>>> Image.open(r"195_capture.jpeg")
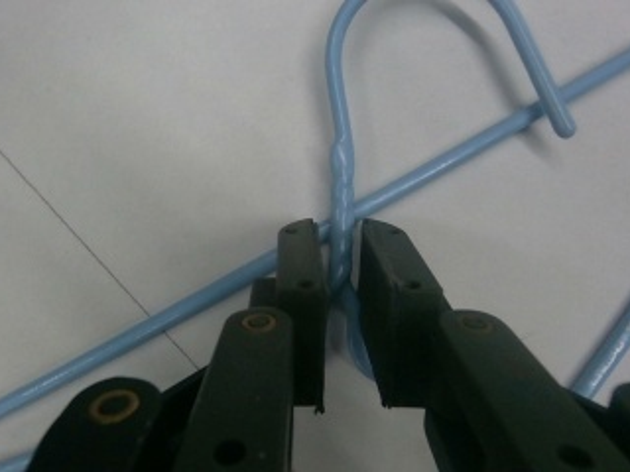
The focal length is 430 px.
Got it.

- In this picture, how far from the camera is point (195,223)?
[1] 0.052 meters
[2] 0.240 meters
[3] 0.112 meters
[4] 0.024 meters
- 3
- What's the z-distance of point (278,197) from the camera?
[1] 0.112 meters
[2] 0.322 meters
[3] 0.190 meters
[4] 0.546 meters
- 1
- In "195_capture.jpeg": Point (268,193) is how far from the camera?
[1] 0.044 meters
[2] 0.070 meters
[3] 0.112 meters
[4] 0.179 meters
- 3
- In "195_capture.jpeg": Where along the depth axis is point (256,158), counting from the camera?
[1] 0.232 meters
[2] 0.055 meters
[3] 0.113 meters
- 3
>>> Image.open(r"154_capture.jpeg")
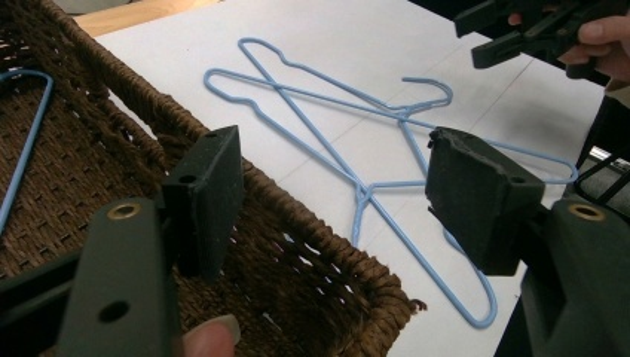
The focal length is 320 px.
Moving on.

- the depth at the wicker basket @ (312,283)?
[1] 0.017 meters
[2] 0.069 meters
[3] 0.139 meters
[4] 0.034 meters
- 3
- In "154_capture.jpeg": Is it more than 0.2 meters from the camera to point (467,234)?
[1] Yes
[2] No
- 2
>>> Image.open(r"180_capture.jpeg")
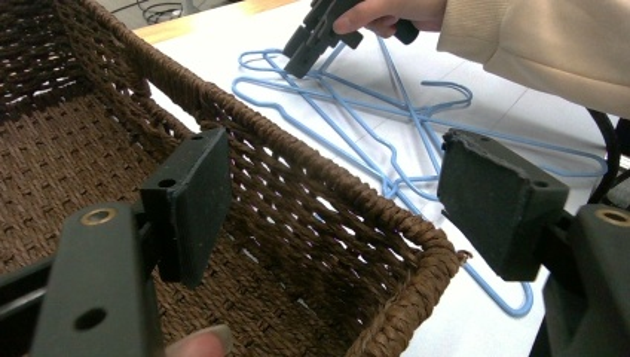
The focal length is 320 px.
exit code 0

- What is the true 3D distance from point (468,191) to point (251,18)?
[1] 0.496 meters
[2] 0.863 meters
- 1
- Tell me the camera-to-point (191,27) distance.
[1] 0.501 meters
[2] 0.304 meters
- 1
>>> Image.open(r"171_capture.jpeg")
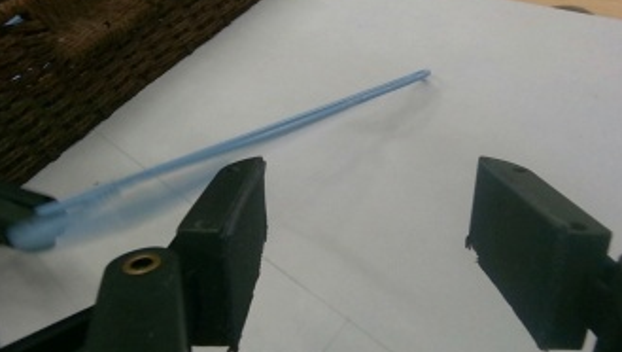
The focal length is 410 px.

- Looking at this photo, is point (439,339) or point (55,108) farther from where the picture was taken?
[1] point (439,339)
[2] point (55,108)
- 2
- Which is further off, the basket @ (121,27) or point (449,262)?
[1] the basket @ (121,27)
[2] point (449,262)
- 1
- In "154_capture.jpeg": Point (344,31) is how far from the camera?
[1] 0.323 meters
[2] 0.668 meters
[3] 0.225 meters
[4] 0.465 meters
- 4
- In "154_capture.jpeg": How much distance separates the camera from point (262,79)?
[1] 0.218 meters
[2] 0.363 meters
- 2
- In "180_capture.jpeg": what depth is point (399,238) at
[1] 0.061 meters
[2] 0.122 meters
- 2
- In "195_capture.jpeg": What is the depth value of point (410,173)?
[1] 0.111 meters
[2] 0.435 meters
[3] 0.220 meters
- 1
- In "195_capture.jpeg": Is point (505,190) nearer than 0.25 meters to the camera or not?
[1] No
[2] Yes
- 2
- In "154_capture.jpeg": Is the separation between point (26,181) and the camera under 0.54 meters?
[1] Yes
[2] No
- 1
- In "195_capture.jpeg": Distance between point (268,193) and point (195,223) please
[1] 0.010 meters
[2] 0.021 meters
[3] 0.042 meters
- 2
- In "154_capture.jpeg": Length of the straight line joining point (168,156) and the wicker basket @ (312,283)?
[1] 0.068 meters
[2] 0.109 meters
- 2
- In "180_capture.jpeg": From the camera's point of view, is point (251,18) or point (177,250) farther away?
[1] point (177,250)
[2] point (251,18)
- 2
